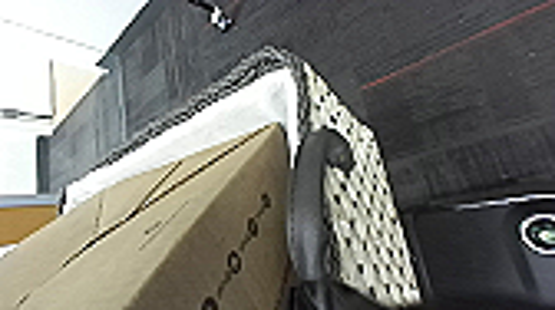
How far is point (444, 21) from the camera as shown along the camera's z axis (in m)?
0.740

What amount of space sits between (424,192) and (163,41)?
1.525 metres

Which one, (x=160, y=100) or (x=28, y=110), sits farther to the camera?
(x=28, y=110)

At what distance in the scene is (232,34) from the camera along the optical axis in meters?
1.252

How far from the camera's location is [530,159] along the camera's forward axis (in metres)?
0.619

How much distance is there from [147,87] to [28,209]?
2.819ft

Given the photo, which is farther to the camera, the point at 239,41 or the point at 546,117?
the point at 239,41

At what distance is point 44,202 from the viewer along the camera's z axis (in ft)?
4.396

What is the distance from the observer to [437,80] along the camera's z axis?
29.29 inches

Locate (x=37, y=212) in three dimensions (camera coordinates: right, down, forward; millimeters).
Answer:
(-1066, 255, 1319)

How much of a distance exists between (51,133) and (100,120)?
1.285 metres

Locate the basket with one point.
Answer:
[355, 206]

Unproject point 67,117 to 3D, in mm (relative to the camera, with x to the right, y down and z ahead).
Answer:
(-1877, -377, 2669)

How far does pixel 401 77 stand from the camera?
0.801 metres

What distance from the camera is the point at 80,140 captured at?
241.1 centimetres

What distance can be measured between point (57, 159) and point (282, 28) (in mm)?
2777

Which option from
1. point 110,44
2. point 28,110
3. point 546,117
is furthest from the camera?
point 28,110

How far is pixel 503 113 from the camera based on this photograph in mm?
654
